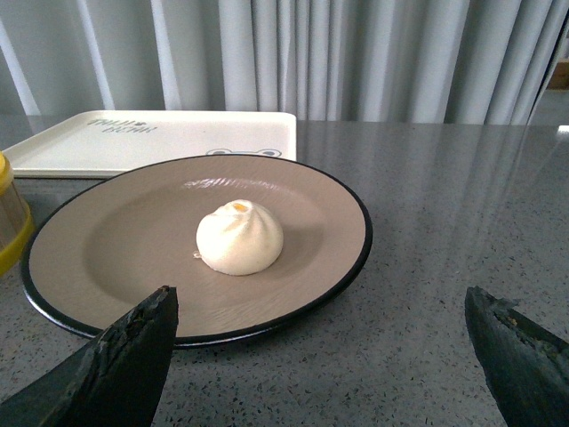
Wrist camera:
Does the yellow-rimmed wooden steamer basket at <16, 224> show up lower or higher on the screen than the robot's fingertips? Higher.
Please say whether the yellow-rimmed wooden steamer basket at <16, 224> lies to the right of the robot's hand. No.
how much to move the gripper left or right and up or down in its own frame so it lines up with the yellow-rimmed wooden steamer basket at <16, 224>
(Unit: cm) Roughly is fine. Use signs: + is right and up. [-23, -8]
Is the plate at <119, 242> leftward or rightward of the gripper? left
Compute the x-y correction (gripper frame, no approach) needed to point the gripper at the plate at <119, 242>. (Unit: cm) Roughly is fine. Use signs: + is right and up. [-14, -8]
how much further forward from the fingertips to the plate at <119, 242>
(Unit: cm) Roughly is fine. 15
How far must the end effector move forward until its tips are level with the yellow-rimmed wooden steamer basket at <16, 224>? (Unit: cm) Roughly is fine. 17
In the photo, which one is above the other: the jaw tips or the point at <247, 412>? The jaw tips.
